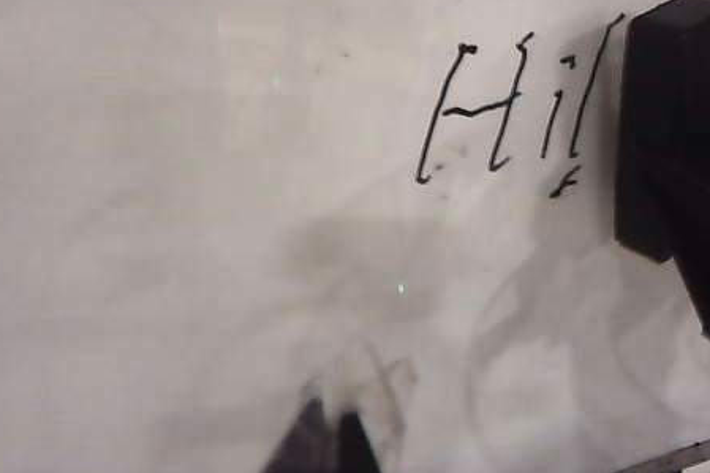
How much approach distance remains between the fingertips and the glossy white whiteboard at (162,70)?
~181 mm

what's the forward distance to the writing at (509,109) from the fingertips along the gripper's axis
~246 mm

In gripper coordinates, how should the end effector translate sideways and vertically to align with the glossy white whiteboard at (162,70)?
80 mm left / 30 mm down

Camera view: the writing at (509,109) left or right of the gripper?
Right

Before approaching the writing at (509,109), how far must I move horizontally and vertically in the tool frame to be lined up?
62 mm right / 79 mm down

